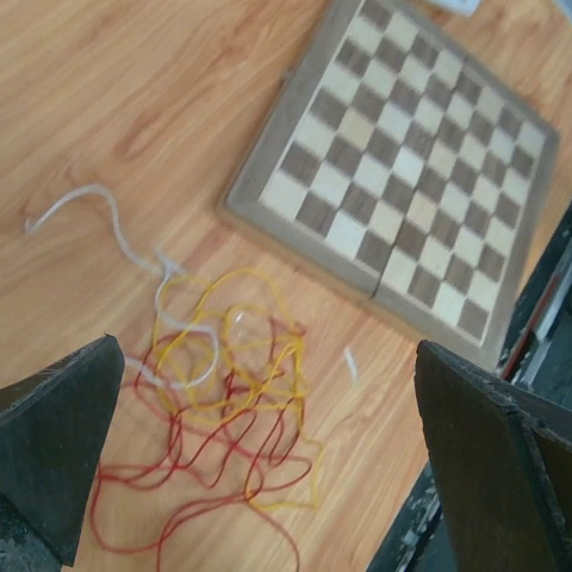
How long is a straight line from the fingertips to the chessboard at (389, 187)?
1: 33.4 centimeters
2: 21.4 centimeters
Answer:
1
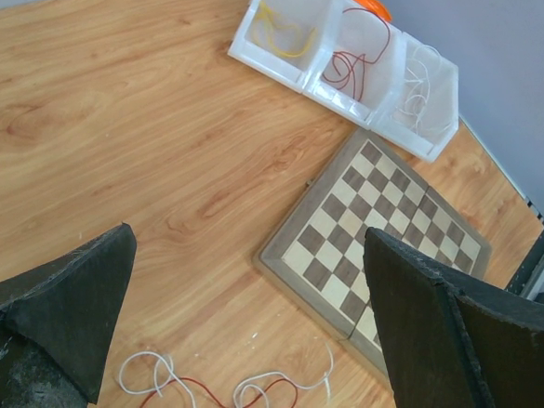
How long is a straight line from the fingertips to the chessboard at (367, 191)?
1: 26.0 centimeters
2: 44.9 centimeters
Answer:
2
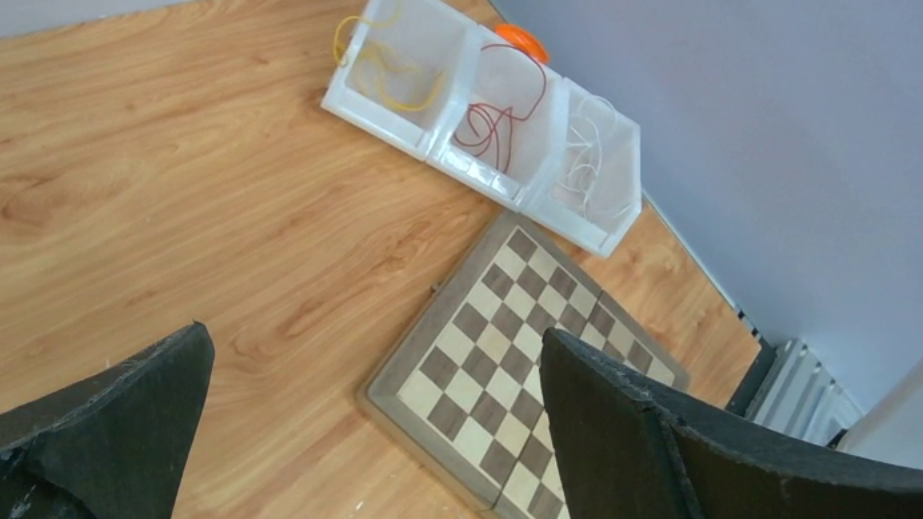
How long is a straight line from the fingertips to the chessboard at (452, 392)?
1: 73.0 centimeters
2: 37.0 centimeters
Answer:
2
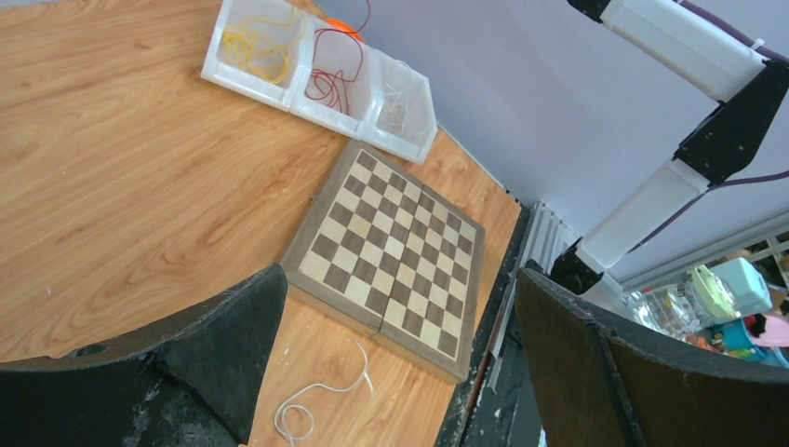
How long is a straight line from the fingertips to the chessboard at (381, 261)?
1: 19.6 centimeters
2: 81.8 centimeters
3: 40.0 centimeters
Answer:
3
